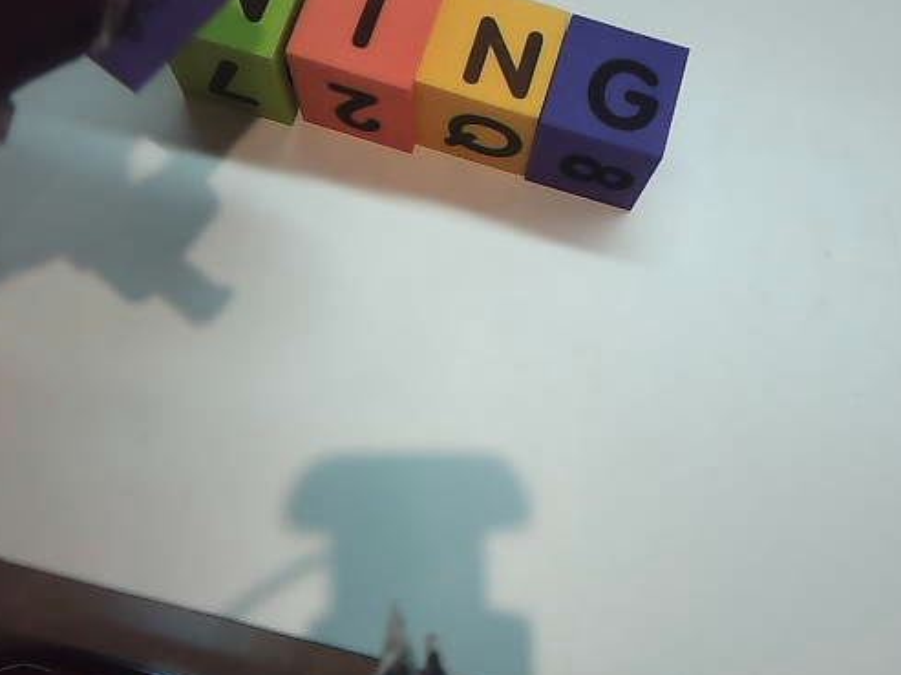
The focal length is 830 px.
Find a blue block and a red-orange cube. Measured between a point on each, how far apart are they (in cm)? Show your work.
Blue block: at (604, 128), depth ~ 32.8 cm
Red-orange cube: at (357, 46), depth ~ 32.7 cm
Gap across the image ~ 10.2 cm
Depth gap = 32.8 - 32.7 = 0.1 cm
Total distance = sqrt(gap across the image**2 + depth gap**2) = sqrt(10.2**2 + 0.1**2) = 10.2 cm
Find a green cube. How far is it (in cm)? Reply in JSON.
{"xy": [234, 61], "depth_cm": 33.0}
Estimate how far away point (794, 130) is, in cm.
39.5
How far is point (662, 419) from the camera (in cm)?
35.4
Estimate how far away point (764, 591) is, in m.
0.340
